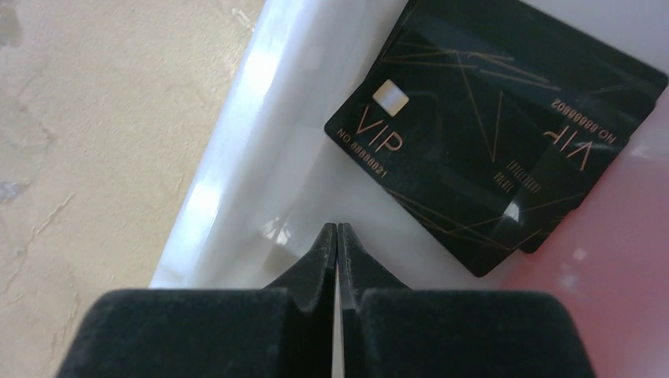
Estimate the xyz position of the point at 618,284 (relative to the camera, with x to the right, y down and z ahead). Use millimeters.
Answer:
(112, 36, 137)

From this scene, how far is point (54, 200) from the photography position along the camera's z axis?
0.18 metres

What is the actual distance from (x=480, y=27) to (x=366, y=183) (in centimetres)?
7.3

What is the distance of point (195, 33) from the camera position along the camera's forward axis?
14.9 cm

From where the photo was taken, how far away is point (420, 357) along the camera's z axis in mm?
30

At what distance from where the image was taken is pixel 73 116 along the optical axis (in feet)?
0.55

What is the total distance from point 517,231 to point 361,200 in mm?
63

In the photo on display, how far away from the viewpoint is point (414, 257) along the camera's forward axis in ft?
0.49

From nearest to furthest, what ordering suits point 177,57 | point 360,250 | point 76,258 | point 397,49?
point 360,250 → point 397,49 → point 177,57 → point 76,258

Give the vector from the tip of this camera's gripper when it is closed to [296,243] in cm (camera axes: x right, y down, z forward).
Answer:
(-1.9, 0.8, 1.0)

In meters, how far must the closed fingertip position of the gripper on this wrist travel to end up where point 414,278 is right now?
0.04

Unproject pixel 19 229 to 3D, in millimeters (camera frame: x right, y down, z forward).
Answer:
(-176, 19, 185)

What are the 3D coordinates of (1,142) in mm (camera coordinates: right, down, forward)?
(-176, -27, 176)

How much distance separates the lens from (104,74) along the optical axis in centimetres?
15.9

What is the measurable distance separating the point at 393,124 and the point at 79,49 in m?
0.15

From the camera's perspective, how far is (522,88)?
12.4 centimetres

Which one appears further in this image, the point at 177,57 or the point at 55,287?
the point at 55,287

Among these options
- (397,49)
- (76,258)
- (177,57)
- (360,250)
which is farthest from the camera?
(76,258)

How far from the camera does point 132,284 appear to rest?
181 millimetres

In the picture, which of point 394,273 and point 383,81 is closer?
point 383,81

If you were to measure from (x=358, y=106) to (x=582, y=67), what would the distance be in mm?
81

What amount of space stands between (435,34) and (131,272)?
0.19 metres

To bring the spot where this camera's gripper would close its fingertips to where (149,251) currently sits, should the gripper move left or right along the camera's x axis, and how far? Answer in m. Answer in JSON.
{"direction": "left", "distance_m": 0.097}

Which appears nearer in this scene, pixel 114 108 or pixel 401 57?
pixel 401 57

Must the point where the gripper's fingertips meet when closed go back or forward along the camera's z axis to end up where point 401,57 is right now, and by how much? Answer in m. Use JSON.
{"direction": "back", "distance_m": 0.019}

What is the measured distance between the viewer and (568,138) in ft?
0.41
